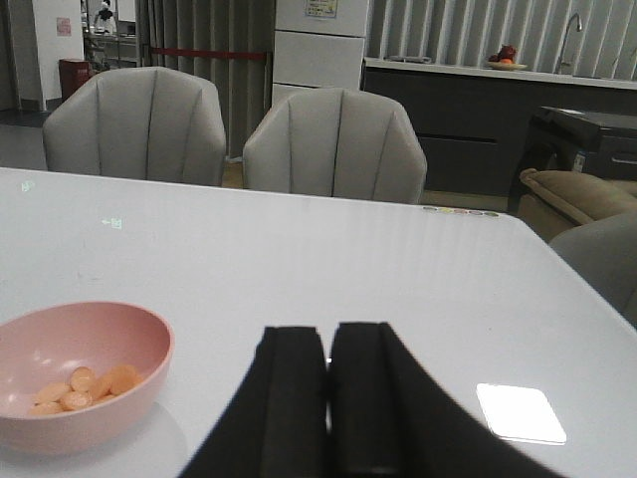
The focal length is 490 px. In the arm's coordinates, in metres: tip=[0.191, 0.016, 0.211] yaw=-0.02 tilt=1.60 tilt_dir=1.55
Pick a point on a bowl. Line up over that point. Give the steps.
Bowl: at (149, 383)
Going straight down, the gripper lands: below the picture
Offset right in the picture ≈ -0.105 m
Offset up in the picture ≈ 0.161 m
Picture right, in the arm's axes = (cos(yaw), sin(yaw)) = (cos(-0.02), sin(-0.02)) = (1.000, -0.020)
Picture up, in the arm's axes = (-sin(yaw), cos(yaw)) = (0.020, 1.000)
Move = offset right × picture right + offset up × picture up = -0.105 × (1.000, -0.020) + 0.161 × (0.020, 1.000) = (-0.102, 0.163) m
Goal = tip + move = (0.191, 0.016) + (-0.102, 0.163) = (0.089, 0.179) m
Distance to move = √((-0.102)² + 0.163²) = 0.192 m
Lined up before the move (within 0.02 m)? 0.192 ≥ 0.02, so no
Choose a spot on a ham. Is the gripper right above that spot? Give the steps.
Ham: at (79, 386)
Going straight down, the gripper lands: below the picture
Offset right in the picture ≈ -0.175 m
Offset up in the picture ≈ 0.207 m
Picture right, in the arm's axes = (cos(yaw), sin(yaw)) = (cos(-0.02), sin(-0.02)) = (1.000, -0.020)
Picture up, in the arm's axes = (-sin(yaw), cos(yaw)) = (0.020, 1.000)
Move = offset right × picture right + offset up × picture up = -0.175 × (1.000, -0.020) + 0.207 × (0.020, 1.000) = (-0.171, 0.210) m
Goal = tip + move = (0.191, 0.016) + (-0.171, 0.210) = (0.020, 0.226) m
Distance to move = √((-0.171)² + 0.210²) = 0.271 m
Lined up (within 0.02 m)? 0.271 ≥ 0.02, so no
